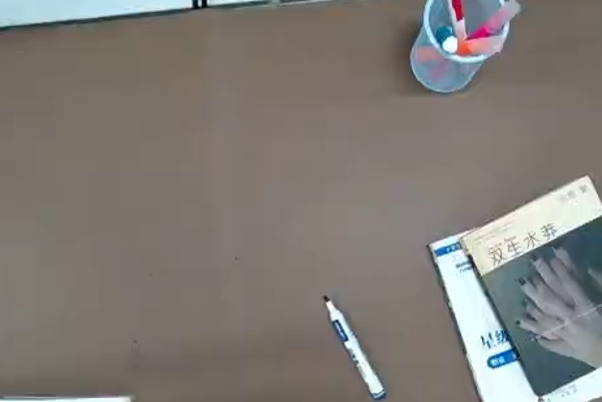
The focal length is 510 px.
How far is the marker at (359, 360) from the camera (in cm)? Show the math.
Real span: about 13.9 cm
Endpoints: (324, 296), (381, 399)
Span in the image = sqrt((381 - 324)^2 + (399 - 296)^2) = 118 px
Distance from the camera = focal length * real span / span in the image = 510 * 13.9 / 118 = 60.1 cm
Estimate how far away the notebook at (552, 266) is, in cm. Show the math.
Real span: about 20.9 cm
Endpoints: (524, 206), (600, 365)
Span in the image = sqrt((600 - 524)^2 + (365 - 206)^2) = 176 px
Distance from the camera = focal length * real span / span in the image = 510 * 20.9 / 176 = 60.6 cm
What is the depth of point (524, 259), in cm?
58.9
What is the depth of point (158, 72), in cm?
60.7
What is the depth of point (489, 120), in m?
0.617
